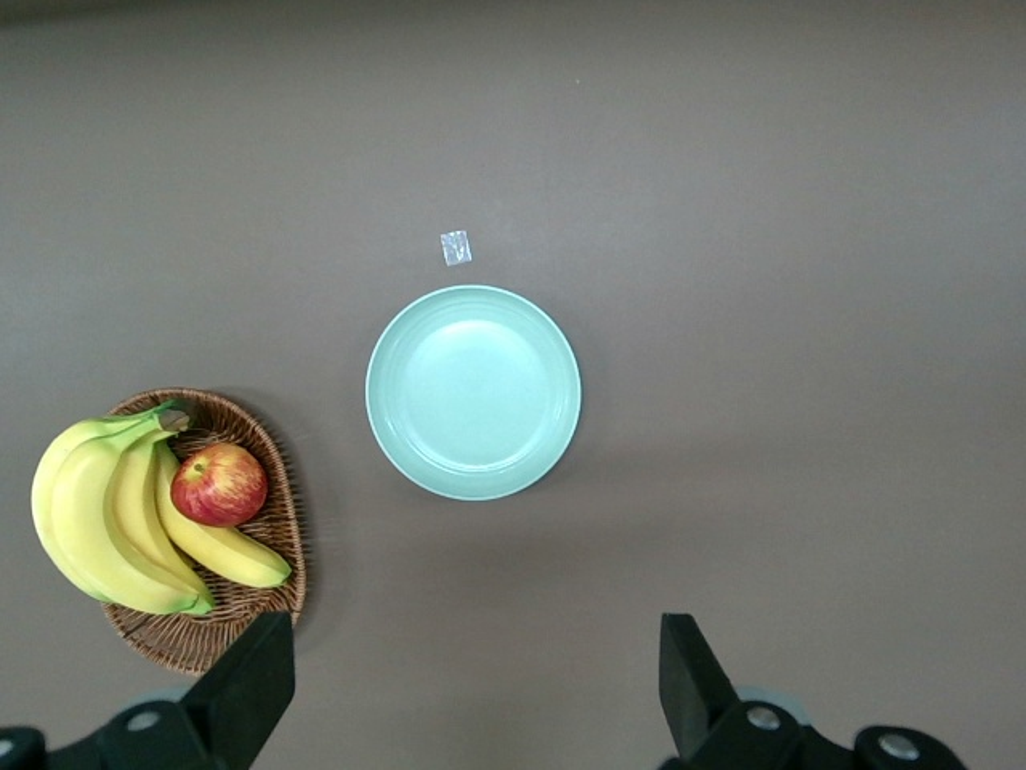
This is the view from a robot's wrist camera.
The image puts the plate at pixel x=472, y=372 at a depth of 58.5 cm.
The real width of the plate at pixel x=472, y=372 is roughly 19.6 cm.
